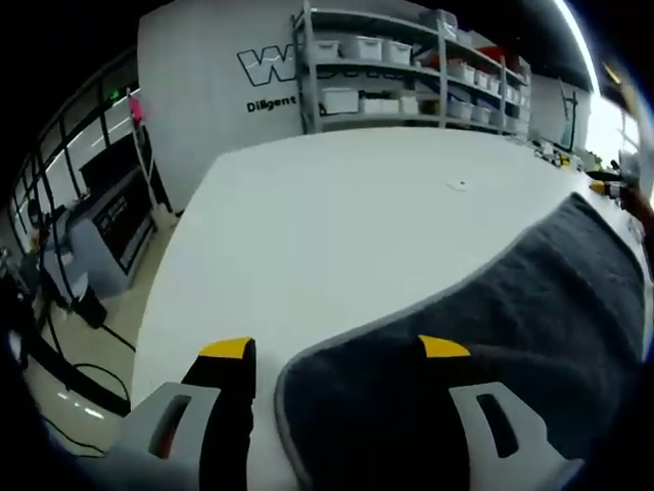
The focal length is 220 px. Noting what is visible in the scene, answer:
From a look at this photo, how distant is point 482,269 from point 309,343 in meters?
0.167

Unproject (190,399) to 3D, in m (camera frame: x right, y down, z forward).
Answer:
(-0.060, 0.066, 0.060)

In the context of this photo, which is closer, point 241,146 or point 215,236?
point 215,236

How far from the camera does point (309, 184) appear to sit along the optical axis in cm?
34.8

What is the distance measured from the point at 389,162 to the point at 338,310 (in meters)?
0.359

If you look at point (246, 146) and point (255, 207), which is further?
point (246, 146)

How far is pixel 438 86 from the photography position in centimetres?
225.1

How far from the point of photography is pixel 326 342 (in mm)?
137

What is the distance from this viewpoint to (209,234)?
25.5cm

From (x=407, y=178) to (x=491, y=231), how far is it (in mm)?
175

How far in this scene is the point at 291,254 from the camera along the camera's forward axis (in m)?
0.213

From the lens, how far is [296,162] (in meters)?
0.461

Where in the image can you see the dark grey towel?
(491, 317)

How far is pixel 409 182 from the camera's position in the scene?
13.02 inches

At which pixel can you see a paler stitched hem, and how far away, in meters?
(307, 353), 0.129 meters

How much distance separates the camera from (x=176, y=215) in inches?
79.02

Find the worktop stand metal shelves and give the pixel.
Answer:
(409, 72)

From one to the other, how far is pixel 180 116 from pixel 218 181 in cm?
201.9

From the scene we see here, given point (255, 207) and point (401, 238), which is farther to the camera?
point (255, 207)

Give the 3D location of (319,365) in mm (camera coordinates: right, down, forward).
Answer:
(-7, 76, 121)

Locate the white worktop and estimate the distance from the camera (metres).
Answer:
[337, 216], 0.262 metres

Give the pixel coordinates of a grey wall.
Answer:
[204, 92]
